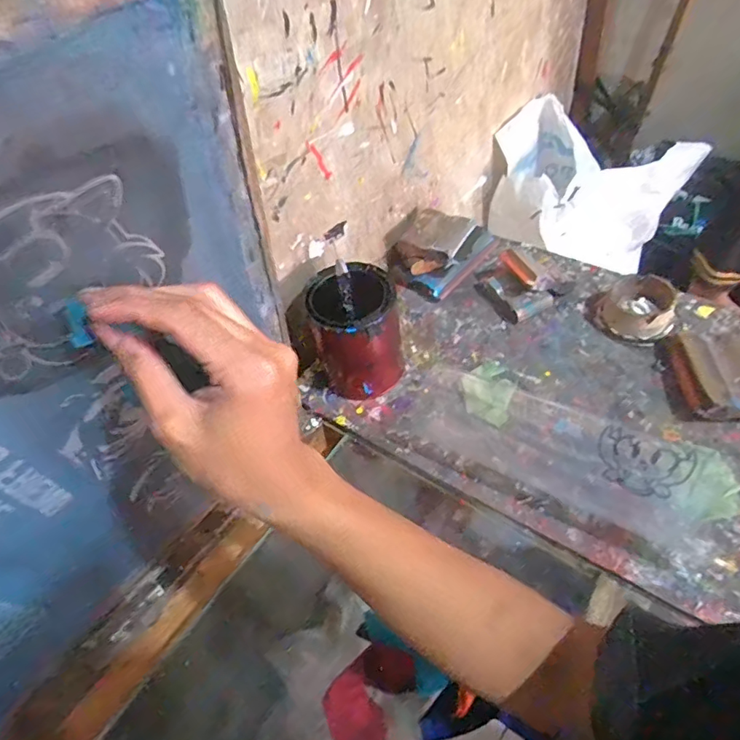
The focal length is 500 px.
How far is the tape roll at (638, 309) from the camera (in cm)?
68.5
